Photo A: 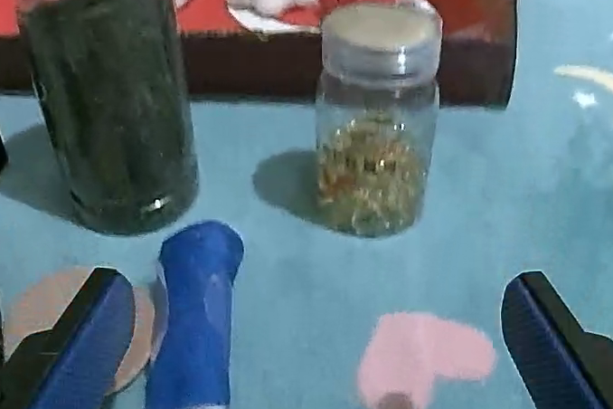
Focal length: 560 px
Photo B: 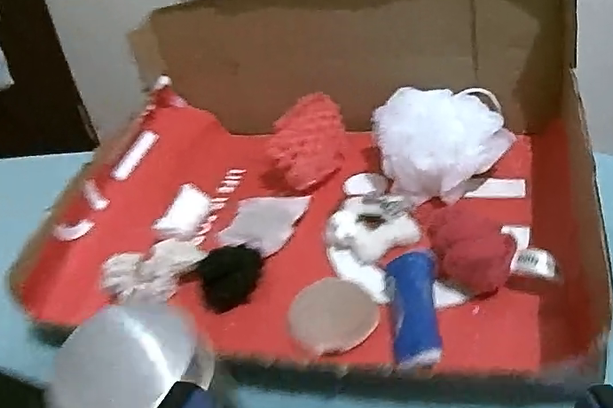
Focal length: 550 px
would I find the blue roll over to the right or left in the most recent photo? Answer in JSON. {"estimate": "right"}
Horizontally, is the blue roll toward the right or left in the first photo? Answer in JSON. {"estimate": "left"}
